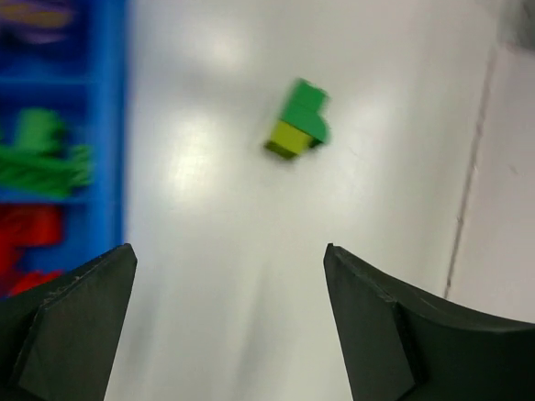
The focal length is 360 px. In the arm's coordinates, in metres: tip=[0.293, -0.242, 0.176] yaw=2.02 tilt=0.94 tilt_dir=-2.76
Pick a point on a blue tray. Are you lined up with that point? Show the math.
Blue tray: at (83, 86)
Where the gripper would land if lowered straight down: (219, 245)
Gap right in the image ≈ -0.100 m
Gap up in the image ≈ 0.117 m
Image right, in the arm's axes = (cos(yaw), sin(yaw)) = (cos(2.02), sin(2.02)) = (-0.434, 0.901)
Image up, in the arm's axes = (-sin(yaw), cos(yaw)) = (-0.901, -0.434)
Move = gap right × image right + gap up × image up = -0.100 × (-0.434, 0.901) + 0.117 × (-0.901, -0.434) = (-0.062, -0.141) m
Goal = tip + move = (0.293, -0.242) + (-0.062, -0.141) = (0.231, -0.383) m
Distance to move = √((-0.062)² + (-0.141)²) = 0.154 m
Lined up (within 0.02 m)? 0.154 ≥ 0.02, so no
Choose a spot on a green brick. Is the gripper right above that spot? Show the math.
Green brick: at (40, 132)
Where the gripper would land if lowered straight down: (219, 245)
Gap right in the image ≈ -0.135 m
Gap up in the image ≈ 0.087 m
Image right, in the arm's axes = (cos(yaw), sin(yaw)) = (cos(2.02), sin(2.02)) = (-0.434, 0.901)
Image up, in the arm's axes = (-sin(yaw), cos(yaw)) = (-0.901, -0.434)
Move = gap right × image right + gap up × image up = -0.135 × (-0.434, 0.901) + 0.087 × (-0.901, -0.434) = (-0.020, -0.159) m
Goal = tip + move = (0.293, -0.242) + (-0.020, -0.159) = (0.273, -0.401) m
Distance to move = √((-0.020)² + (-0.159)²) = 0.160 m
Lined up (within 0.02 m)? 0.160 ≥ 0.02, so no
